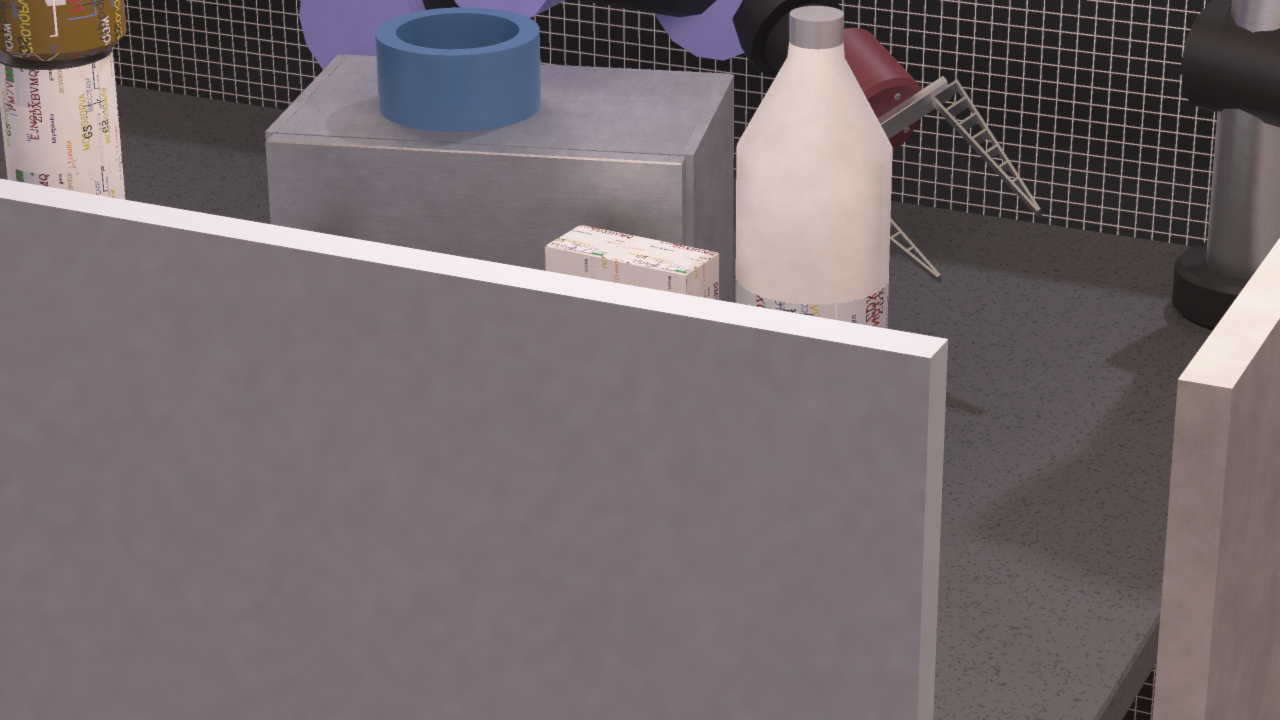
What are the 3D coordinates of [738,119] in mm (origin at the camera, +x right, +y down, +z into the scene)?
(82, -200, 2348)

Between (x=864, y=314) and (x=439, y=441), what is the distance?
46.7cm

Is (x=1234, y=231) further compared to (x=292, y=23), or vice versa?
(x=292, y=23)

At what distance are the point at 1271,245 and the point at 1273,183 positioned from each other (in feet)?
0.15

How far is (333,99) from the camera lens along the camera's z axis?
176.3 centimetres

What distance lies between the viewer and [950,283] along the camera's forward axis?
2.02 m

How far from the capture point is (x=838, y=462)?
110.4 centimetres

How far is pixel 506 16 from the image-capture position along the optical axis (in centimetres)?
175.9

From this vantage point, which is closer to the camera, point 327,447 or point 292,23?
point 327,447

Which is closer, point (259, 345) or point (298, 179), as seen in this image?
point (259, 345)

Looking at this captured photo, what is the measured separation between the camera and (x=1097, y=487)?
171.9cm

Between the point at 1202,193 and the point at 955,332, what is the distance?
355mm

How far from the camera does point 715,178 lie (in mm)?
1752

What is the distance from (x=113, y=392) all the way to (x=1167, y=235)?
1.17 metres

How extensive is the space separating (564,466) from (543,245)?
53.7 centimetres

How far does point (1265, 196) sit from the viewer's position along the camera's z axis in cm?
191.0

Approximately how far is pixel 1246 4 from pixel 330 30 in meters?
0.62

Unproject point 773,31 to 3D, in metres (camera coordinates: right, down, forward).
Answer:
(0.092, -0.225, 1.935)

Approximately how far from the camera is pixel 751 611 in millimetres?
1148

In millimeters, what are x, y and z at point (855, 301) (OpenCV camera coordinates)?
(121, -33, 1590)

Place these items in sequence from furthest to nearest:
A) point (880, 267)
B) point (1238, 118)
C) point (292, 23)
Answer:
point (292, 23) > point (1238, 118) > point (880, 267)

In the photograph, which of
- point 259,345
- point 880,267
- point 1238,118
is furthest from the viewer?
point 1238,118

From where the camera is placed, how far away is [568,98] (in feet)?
5.78
